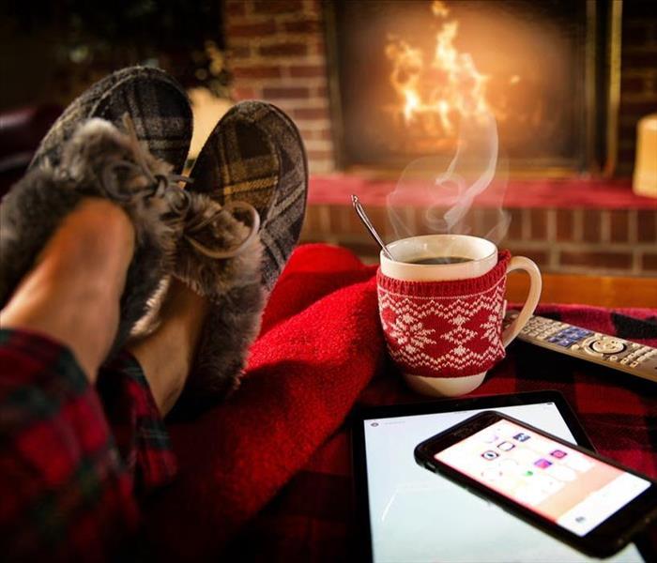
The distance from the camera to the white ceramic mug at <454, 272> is 0.805 m.
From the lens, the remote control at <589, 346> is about 0.882 m away.
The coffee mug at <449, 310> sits 0.810 m from the camera.
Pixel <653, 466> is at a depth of 0.741 m.
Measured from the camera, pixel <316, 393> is 0.805 m away.
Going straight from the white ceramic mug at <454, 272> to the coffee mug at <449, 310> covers 0.028 m.
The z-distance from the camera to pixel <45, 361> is 0.639 m.
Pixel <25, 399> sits 0.620 m from the camera.
